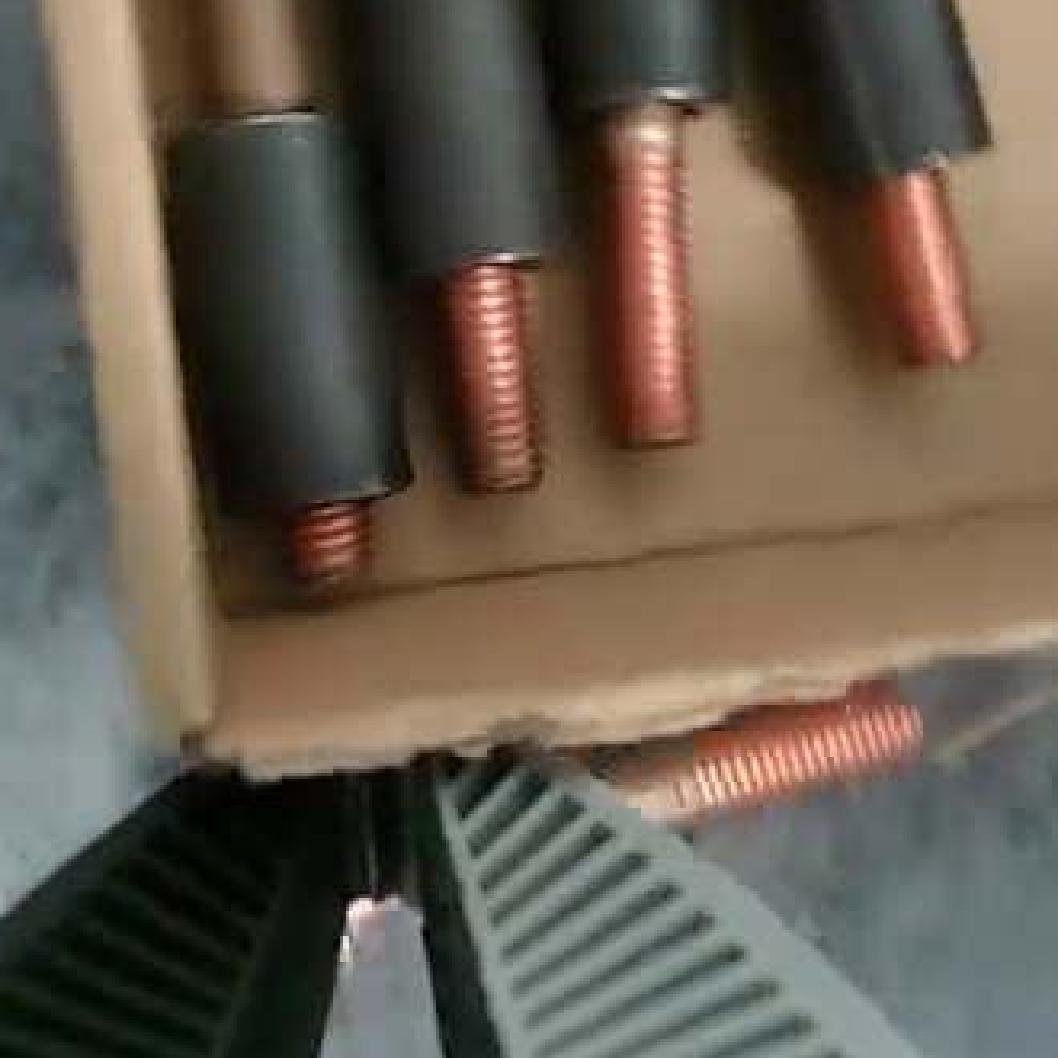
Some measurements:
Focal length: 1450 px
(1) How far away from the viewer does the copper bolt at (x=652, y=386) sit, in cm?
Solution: About 15 cm from the camera.
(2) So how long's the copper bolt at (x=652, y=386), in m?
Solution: I'd guess 0.03 m.
